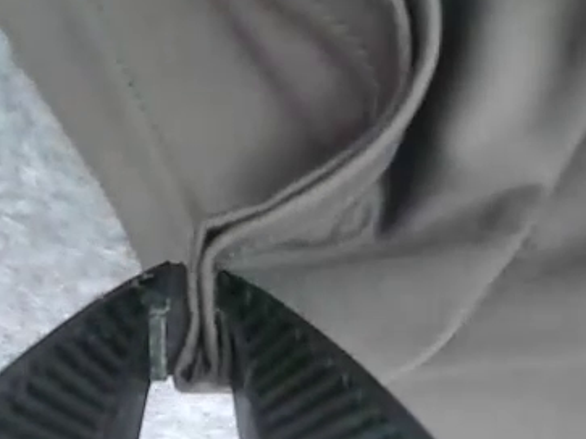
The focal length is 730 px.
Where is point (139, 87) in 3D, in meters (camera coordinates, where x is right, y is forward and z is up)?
(-0.027, 0.127, 0.023)

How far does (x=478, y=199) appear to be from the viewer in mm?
134

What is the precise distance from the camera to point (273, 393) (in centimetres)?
10.3

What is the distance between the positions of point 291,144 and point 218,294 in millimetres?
30

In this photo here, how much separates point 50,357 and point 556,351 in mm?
104

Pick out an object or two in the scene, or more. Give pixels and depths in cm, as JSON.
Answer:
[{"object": "dark olive shirt", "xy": [491, 152], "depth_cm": 12.4}]

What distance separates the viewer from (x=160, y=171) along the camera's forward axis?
0.456ft

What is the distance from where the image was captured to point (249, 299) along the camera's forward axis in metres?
0.127

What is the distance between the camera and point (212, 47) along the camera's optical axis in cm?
12.1

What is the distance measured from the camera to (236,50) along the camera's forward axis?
0.121 meters

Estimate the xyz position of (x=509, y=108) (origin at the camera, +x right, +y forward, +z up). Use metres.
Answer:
(0.035, 0.118, 0.018)

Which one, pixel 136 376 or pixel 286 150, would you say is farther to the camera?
pixel 286 150

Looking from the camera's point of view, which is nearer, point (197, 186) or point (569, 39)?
point (569, 39)

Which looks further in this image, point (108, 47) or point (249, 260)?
point (249, 260)

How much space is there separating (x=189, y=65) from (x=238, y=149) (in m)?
0.019

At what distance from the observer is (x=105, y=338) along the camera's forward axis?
11.1 cm

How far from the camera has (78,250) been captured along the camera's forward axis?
0.170m

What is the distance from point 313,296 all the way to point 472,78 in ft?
0.194
